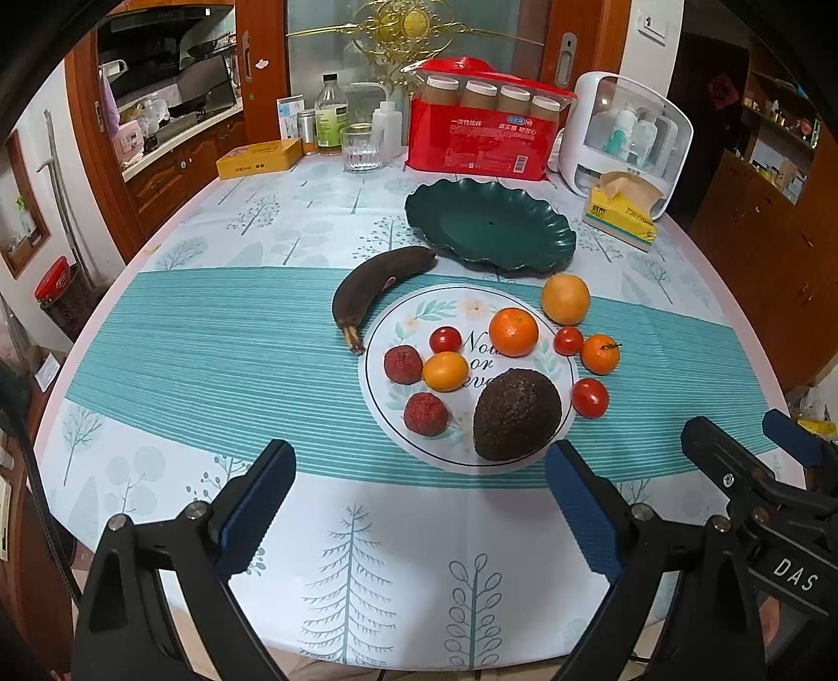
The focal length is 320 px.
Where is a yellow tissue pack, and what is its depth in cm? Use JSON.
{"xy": [621, 210], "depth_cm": 42.5}
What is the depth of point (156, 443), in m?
0.21
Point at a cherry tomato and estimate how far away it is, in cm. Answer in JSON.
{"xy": [445, 339], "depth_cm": 27.0}
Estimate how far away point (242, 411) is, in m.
0.24
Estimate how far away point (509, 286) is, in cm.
35.0
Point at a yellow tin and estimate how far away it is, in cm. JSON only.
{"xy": [260, 157], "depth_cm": 52.1}
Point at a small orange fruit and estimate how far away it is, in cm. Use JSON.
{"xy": [445, 371], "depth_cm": 24.7}
